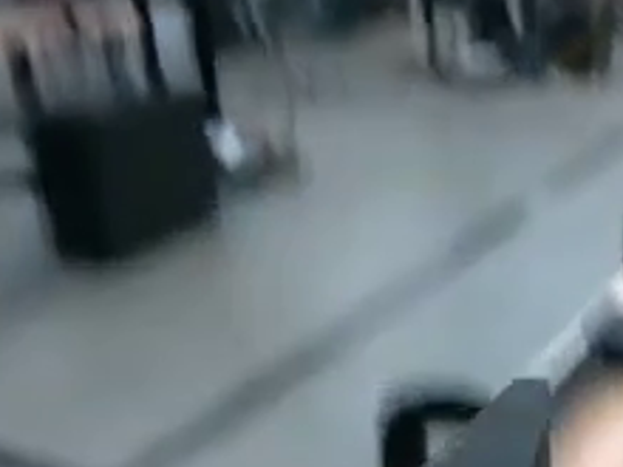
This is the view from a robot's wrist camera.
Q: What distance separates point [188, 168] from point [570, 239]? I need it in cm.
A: ~156.1 centimeters
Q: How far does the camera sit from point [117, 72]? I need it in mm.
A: ~4333 millimeters
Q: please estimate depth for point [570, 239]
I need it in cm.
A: ~351.9 centimeters
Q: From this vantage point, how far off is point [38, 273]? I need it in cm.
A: ~377.0 centimeters
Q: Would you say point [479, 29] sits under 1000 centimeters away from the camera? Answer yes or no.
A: yes
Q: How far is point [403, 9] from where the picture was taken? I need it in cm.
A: ~599.8 centimeters
